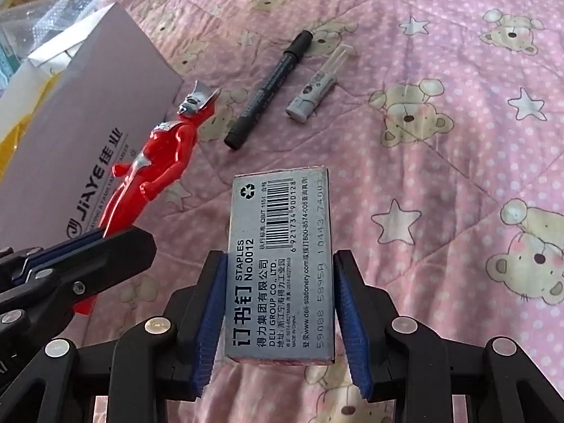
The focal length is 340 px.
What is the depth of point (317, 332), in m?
0.10
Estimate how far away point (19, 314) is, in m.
0.07
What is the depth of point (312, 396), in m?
0.16
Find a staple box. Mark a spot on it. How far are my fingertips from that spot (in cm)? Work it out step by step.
Where the fingertips would meet: pixel (279, 266), depth ≈ 12.9 cm
Staple box: pixel (279, 293), depth ≈ 10.6 cm
Forward = object depth − fingertip depth = 10.6 − 12.9 = -2.3 cm
Right of the fingertips ≈ 0.0 cm
Down from the fingertips ≈ 0.3 cm
Total distance = √(forward² + right² + down²) = √((-2.3)² + 0.0² + 0.3²) = 2.3 cm
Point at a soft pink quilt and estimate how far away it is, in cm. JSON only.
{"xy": [520, 138], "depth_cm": 17.9}
